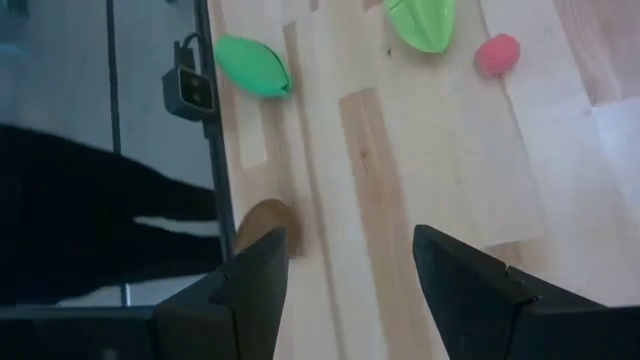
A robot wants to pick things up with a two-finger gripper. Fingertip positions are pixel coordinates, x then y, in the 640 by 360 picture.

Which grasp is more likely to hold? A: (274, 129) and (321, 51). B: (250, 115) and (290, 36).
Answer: B

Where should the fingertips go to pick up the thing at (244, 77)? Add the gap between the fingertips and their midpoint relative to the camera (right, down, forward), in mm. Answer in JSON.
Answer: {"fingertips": [[249, 103], [275, 39]], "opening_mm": 69, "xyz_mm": [-60, -113, 331]}

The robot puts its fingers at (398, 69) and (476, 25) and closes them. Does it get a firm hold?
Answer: No

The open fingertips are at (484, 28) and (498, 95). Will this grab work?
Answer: Yes

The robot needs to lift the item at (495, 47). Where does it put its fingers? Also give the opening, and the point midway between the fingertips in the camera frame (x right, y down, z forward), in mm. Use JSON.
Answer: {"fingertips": [[460, 61], [535, 56]], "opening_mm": 50, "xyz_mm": [132, -92, 242]}

